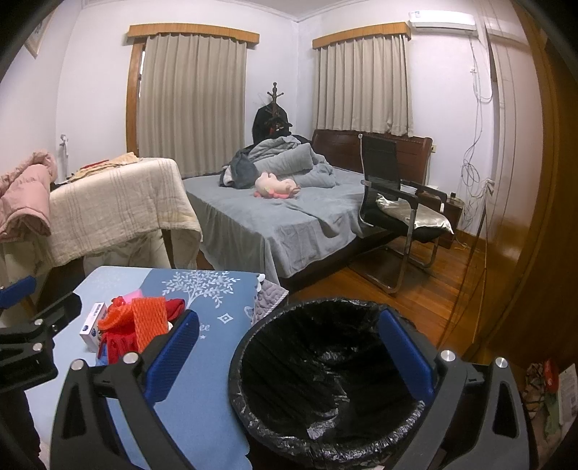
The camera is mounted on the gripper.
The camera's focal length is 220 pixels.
> How far apart are the surface at (125, 224) and the bin near (325, 380) in real space, point to point?
(a) 84.2cm (b) 42.7cm (c) 118.4cm (d) 60.0cm
a
> how far away is the surface at (413, 124) from the surface at (453, 226)
(a) 18.4cm (b) 125.2cm (c) 34.9cm (d) 66.1cm
b
> depth of the surface at (426, 89)
(a) 16.5cm (b) 35.9cm (c) 78.2cm (d) 170.7cm
d
> Depth reading at the bin near (325, 380)?
(a) 42.9cm (b) 25.1cm
a
> Find the distance between the surface at (158, 349) and the camera.
(a) 7.5cm (b) 3.4cm
a
> Please determine whether the surface at (125, 224) is closer to the camera than the surface at (453, 226).
(a) No (b) Yes
b
